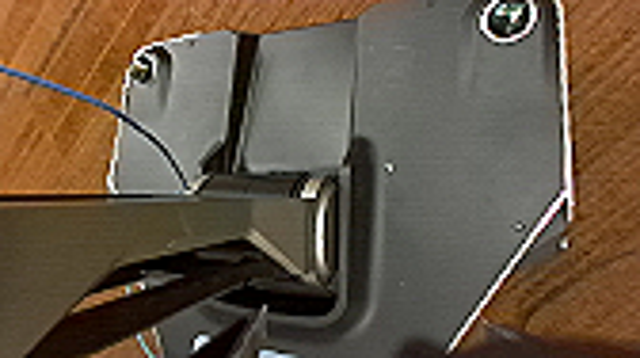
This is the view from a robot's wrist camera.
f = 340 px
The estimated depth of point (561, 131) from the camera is 14.2 in.
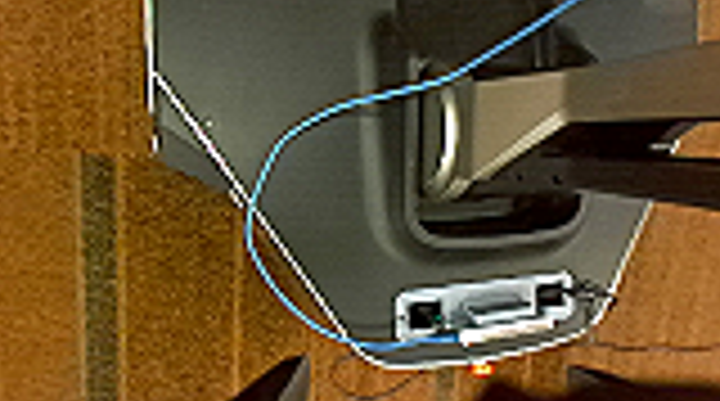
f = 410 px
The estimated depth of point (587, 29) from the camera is 18.4 in.
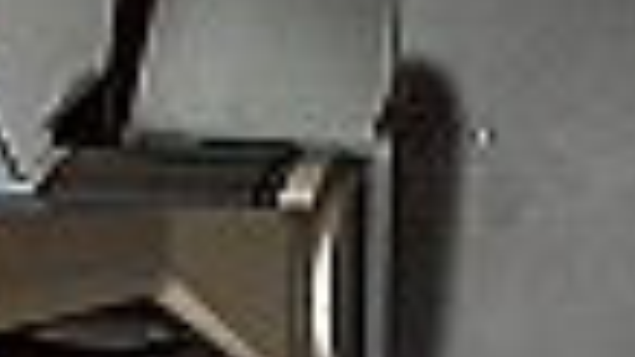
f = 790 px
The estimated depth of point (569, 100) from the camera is 15.8 in.
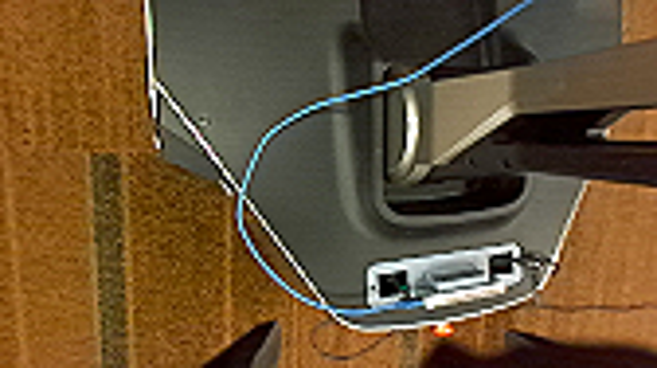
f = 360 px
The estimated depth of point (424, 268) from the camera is 16.8 in.
